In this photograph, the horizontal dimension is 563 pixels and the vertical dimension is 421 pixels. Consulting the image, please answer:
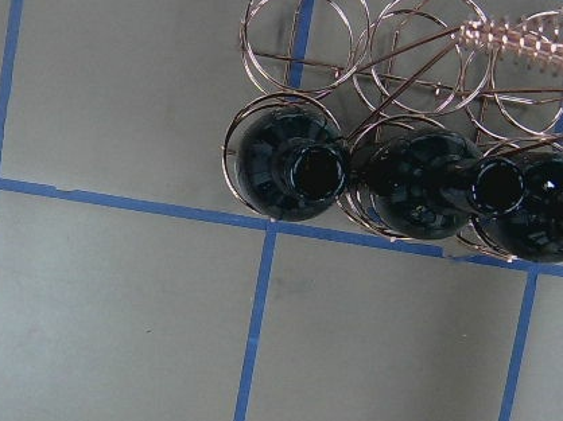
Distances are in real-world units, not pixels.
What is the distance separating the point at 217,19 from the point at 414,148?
0.23 m

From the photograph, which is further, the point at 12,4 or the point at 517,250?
the point at 12,4

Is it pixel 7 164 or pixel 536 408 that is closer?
pixel 7 164

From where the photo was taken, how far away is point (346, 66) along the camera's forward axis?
0.54m

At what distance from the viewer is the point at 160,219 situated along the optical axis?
1.762 ft

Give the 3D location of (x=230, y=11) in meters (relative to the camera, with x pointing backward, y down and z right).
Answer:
(-0.534, -0.169, -0.043)

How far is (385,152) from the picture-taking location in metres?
0.40

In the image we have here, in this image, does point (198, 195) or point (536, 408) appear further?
point (536, 408)

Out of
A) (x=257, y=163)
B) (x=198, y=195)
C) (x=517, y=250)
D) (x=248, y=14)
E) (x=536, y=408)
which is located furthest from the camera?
(x=536, y=408)

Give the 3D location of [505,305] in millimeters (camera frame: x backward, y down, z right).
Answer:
(-566, 86, 200)

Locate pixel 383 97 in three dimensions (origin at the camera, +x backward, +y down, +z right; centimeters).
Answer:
(-54.9, -9.8, 8.8)

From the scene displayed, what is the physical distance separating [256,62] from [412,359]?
0.30m

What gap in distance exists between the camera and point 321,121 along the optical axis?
38.7 centimetres

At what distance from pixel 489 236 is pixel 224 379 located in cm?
26.2

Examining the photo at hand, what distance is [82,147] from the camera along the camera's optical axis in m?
0.53

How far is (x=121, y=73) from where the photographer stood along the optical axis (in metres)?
0.53

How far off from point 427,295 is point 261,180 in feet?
0.82

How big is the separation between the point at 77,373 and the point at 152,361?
2.66 inches

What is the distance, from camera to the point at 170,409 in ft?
1.79

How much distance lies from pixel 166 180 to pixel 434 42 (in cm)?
26.1

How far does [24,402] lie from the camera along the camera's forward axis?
535 millimetres

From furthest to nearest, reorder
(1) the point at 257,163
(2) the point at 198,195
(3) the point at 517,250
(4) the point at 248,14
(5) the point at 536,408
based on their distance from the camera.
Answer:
(5) the point at 536,408
(2) the point at 198,195
(4) the point at 248,14
(3) the point at 517,250
(1) the point at 257,163

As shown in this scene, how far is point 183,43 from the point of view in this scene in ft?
1.74
